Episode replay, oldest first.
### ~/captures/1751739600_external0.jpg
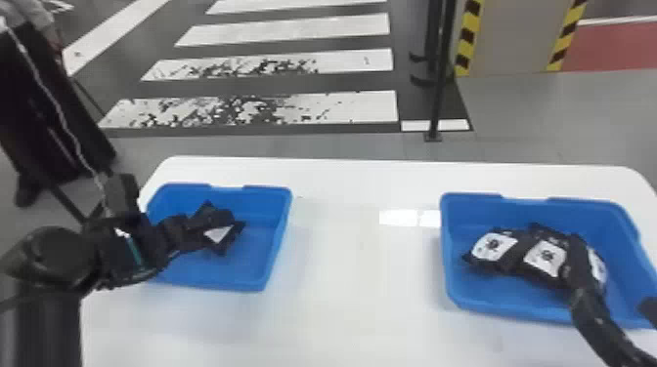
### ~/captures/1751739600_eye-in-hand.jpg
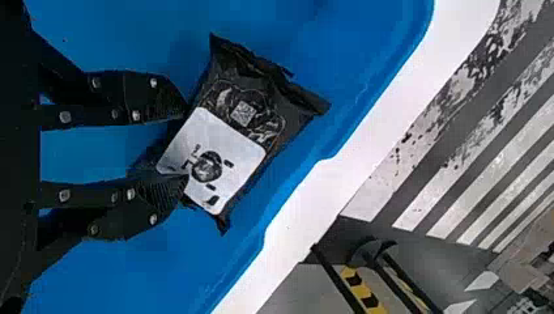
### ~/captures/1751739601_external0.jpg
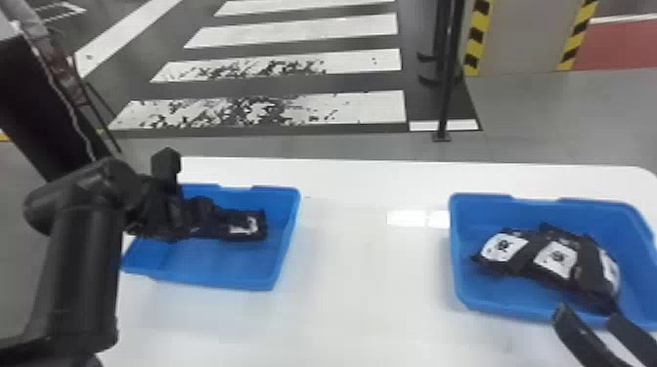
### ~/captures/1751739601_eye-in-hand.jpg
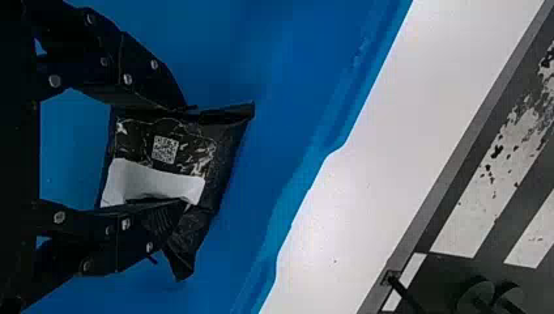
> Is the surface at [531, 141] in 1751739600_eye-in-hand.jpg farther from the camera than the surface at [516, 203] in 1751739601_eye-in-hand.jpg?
Yes
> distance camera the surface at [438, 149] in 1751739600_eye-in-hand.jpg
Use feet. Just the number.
6.5
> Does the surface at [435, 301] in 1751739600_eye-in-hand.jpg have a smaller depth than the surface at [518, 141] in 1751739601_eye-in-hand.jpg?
No
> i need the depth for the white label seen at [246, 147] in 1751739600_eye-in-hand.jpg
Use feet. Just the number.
0.7
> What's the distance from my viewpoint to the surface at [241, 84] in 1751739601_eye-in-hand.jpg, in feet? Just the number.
0.6
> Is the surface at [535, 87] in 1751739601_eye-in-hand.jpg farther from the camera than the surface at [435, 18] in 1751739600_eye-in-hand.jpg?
Yes
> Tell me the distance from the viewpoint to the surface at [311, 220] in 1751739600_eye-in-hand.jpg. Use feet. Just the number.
1.2
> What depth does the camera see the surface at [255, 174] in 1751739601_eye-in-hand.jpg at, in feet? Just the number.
0.6
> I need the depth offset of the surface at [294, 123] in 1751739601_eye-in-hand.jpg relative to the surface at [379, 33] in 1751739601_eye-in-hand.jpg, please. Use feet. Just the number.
0.1
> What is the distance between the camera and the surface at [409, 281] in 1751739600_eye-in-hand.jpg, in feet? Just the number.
7.4
